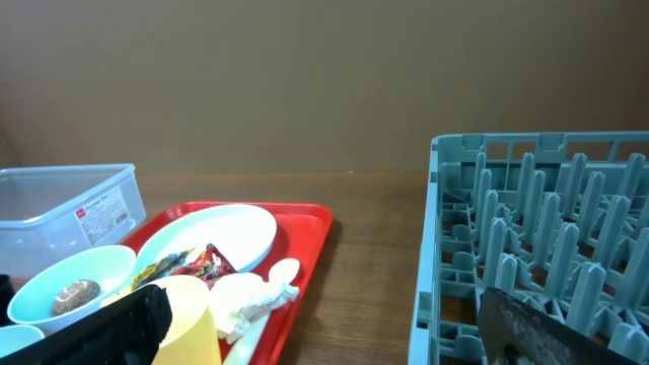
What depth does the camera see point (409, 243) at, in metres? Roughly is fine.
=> The camera is 0.42m from point (409, 243).
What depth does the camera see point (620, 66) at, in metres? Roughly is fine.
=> The camera is 0.46m from point (620, 66).
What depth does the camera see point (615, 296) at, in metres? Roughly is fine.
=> The camera is 0.28m from point (615, 296).
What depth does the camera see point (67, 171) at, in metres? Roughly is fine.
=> The camera is 0.56m from point (67, 171).
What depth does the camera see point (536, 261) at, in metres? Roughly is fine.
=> The camera is 0.33m from point (536, 261).
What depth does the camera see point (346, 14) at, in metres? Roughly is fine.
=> The camera is 0.52m from point (346, 14).
